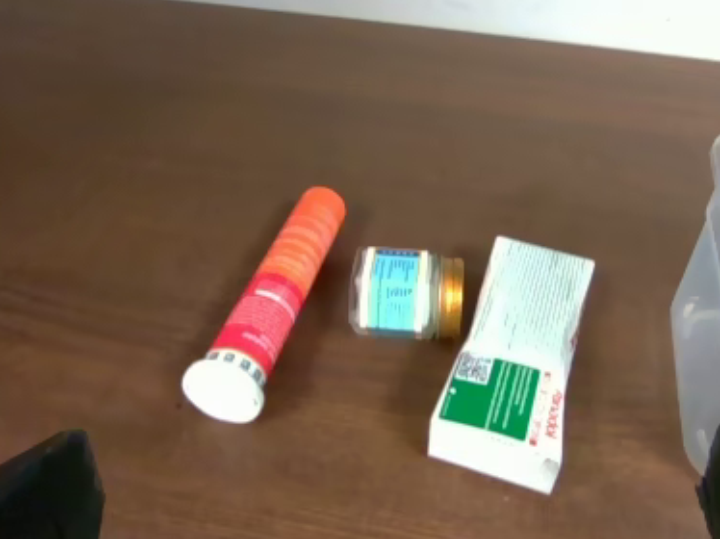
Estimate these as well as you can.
Compared with the small jar, which side is the green-and-white box at x=516, y=364 on in the image, left or right?
right

In the photo, does the orange tube lie right or left of the green-and-white box at x=516, y=364?
left

The gripper's maximum opening is 0.81 inches. Is the small jar narrow enough to go between the fingers?
no

